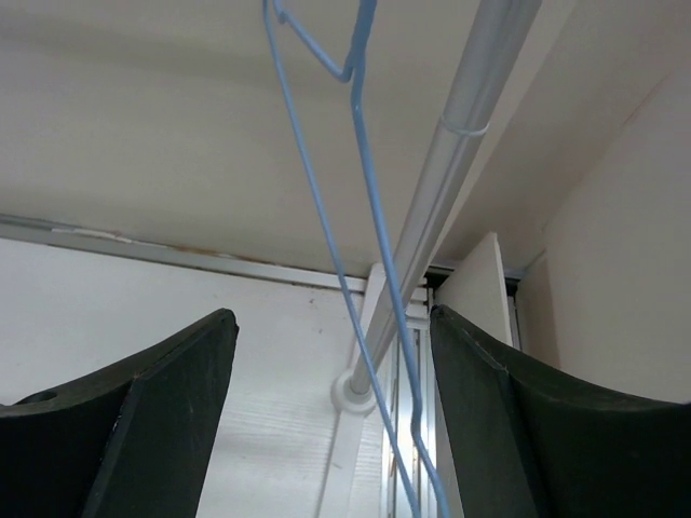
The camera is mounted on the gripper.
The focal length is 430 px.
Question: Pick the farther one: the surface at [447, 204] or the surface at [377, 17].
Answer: the surface at [377, 17]

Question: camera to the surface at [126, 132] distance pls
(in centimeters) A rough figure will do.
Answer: about 46 cm

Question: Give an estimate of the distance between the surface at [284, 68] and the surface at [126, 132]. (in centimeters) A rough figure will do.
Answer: about 20 cm

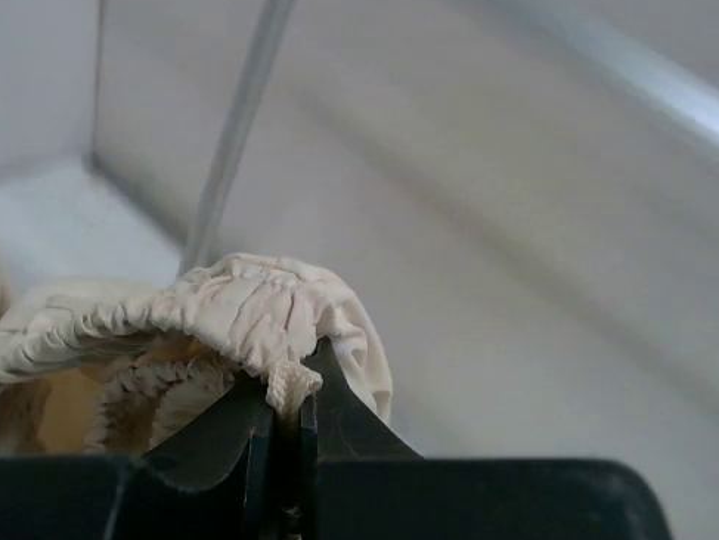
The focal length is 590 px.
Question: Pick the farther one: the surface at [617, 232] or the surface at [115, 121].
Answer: the surface at [115, 121]

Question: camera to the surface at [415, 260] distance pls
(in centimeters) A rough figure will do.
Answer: about 66 cm

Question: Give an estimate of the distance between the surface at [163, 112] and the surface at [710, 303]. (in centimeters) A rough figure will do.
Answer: about 66 cm

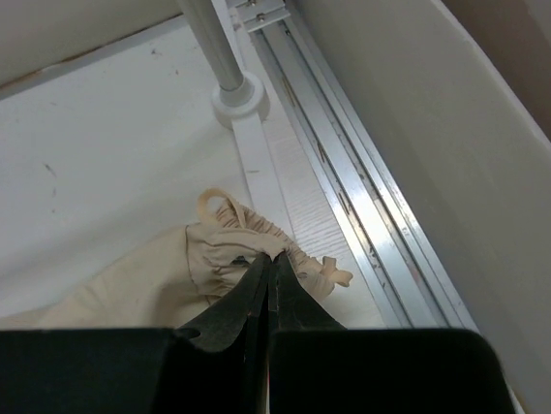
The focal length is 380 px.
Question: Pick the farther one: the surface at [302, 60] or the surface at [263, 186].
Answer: the surface at [302, 60]

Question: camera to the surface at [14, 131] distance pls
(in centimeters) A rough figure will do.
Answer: about 45 cm

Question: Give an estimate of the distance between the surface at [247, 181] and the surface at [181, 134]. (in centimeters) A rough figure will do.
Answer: about 11 cm

